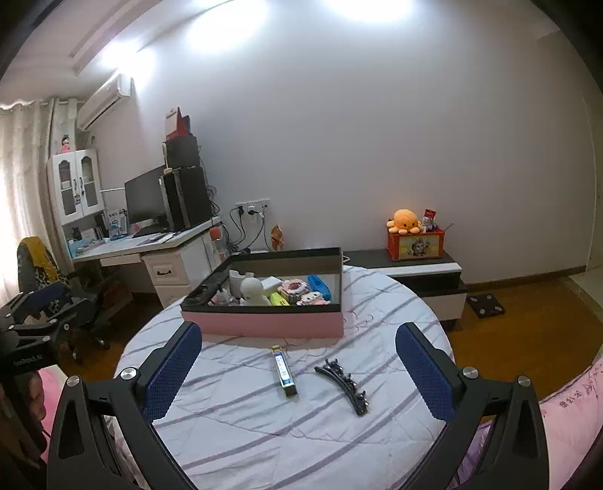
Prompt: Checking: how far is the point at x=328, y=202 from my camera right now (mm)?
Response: 1410 mm

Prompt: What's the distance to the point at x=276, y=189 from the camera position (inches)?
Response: 57 in

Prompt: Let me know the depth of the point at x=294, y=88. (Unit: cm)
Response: 116 cm

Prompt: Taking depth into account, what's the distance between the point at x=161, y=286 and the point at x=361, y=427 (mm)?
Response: 1345 mm

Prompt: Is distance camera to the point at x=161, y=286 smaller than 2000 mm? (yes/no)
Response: yes

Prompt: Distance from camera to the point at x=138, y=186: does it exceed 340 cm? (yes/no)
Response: no

